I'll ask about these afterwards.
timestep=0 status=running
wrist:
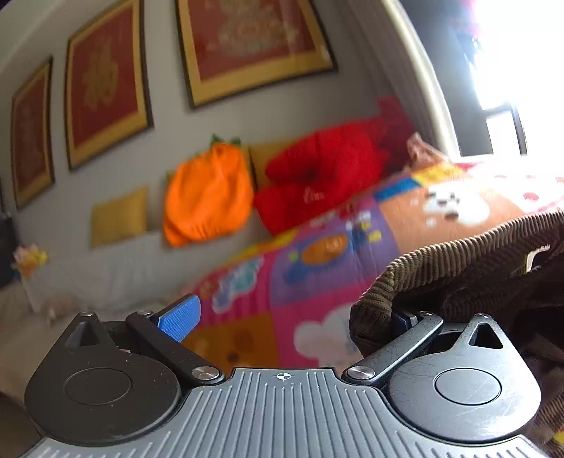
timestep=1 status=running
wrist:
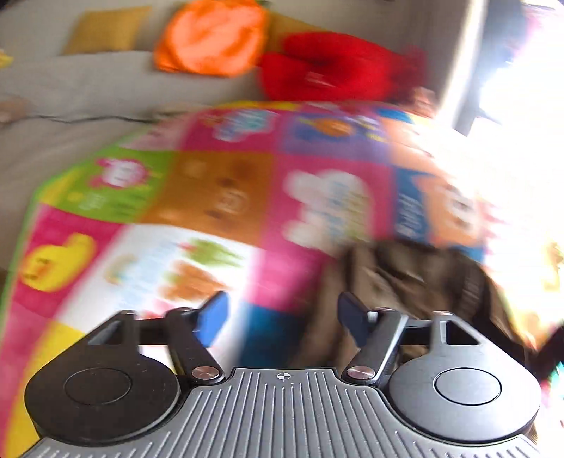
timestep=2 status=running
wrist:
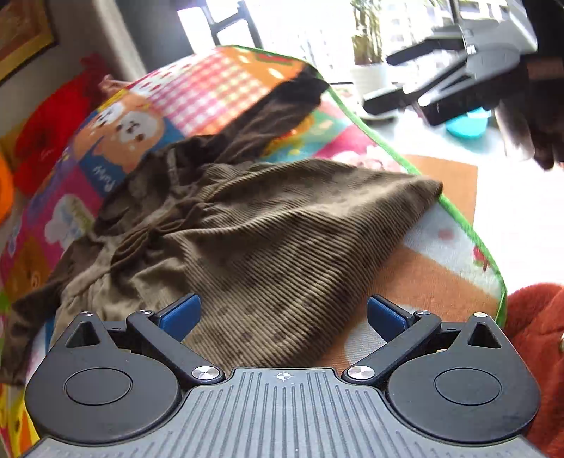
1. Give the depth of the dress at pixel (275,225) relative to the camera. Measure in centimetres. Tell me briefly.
About 22.1 cm from the camera.
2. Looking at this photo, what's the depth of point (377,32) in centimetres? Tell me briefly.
The camera is 127.4 cm from point (377,32).
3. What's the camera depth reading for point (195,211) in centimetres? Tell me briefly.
The depth is 28.9 cm.
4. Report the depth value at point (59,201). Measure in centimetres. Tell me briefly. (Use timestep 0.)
110.5 cm or so.
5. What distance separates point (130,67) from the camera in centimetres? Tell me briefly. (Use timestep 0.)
Somewhere near 98.3 cm.
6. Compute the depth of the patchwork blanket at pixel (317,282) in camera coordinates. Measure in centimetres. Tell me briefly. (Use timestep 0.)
Close to 39.1 cm.
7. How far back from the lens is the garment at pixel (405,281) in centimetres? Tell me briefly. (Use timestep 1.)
Its depth is about 34.6 cm.
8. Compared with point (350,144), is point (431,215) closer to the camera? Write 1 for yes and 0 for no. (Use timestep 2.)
1
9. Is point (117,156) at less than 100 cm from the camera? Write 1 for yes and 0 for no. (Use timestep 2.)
1
